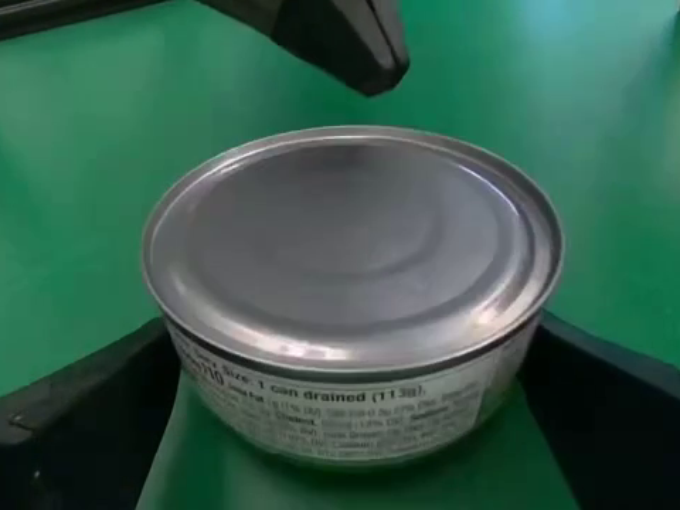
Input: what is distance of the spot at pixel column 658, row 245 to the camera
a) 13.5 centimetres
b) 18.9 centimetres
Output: a
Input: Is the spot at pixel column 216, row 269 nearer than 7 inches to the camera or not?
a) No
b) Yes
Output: b
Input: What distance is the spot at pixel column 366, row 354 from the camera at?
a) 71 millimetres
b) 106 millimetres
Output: a
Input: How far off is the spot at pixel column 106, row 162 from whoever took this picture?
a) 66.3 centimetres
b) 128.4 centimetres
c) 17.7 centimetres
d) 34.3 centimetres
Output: c
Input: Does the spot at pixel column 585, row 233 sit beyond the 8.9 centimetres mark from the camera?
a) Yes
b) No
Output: a
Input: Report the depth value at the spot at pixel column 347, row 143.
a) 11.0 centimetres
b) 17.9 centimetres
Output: a
